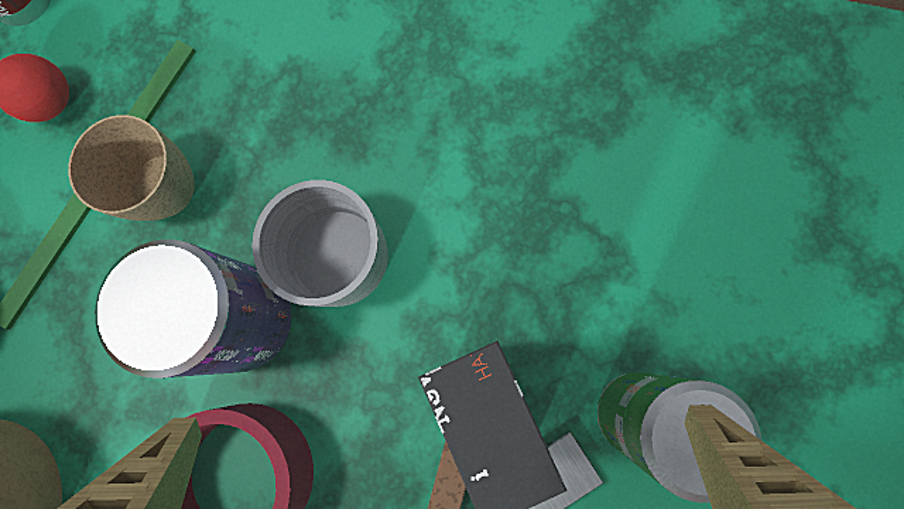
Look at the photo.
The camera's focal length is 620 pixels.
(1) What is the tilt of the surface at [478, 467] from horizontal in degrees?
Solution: ~0°.
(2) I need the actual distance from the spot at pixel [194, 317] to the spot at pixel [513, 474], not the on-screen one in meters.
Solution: ~0.19 metres.
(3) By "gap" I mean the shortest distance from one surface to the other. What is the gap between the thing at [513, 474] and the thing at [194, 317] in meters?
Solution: ~0.11 metres.
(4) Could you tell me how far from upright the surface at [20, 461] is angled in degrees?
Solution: ~5°.
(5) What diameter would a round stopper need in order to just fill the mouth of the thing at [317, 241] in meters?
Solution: ~0.07 metres.
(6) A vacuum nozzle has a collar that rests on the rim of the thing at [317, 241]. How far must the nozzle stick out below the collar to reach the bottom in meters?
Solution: ~0.05 metres.
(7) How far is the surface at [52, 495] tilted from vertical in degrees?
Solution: ~9°.
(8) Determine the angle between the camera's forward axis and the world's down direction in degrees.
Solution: ~10°.
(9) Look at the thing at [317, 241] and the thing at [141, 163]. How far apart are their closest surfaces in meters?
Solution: ~0.07 metres.
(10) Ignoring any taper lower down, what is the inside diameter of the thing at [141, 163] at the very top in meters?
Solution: ~0.06 metres.
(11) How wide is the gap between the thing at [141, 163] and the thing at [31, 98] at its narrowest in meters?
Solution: ~0.06 metres.
